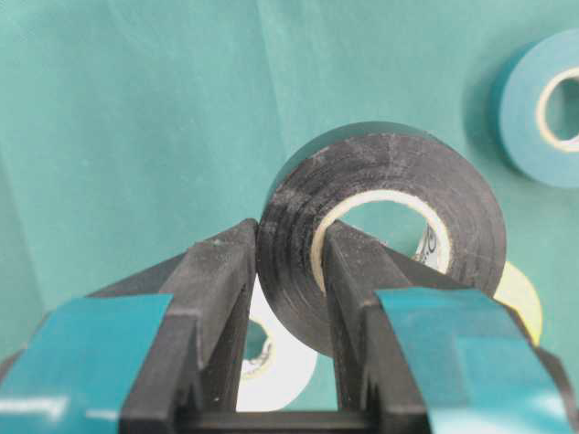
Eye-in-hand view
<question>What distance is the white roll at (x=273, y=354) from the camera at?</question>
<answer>291mm</answer>
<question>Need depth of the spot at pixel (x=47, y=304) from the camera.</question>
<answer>303mm</answer>
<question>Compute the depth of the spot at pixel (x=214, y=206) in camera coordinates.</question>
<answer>294mm</answer>
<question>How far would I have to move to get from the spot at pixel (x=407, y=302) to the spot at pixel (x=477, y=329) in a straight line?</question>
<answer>12mm</answer>
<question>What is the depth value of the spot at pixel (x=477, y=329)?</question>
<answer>78mm</answer>
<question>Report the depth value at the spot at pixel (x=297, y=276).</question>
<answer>148mm</answer>
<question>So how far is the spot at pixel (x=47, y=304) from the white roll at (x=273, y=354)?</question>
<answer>121mm</answer>
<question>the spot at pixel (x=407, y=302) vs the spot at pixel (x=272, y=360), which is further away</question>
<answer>the spot at pixel (x=272, y=360)</answer>
